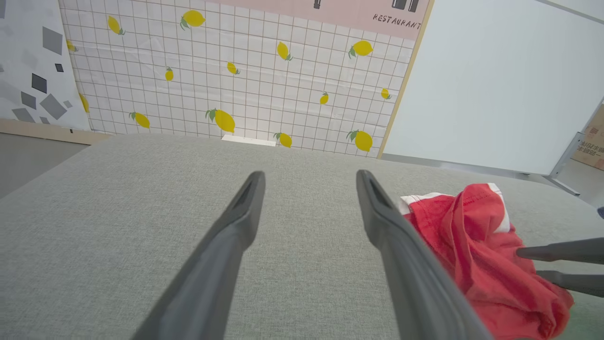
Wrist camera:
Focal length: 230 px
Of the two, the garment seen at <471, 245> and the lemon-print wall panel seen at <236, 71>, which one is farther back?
The lemon-print wall panel.
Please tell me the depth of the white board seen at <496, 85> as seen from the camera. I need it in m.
0.990 m.
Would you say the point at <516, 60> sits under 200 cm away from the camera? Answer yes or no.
Yes.
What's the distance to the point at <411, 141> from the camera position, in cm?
112.4 cm.
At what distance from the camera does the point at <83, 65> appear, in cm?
82.1 cm.
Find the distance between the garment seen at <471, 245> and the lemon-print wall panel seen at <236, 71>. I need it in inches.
33.5 in.
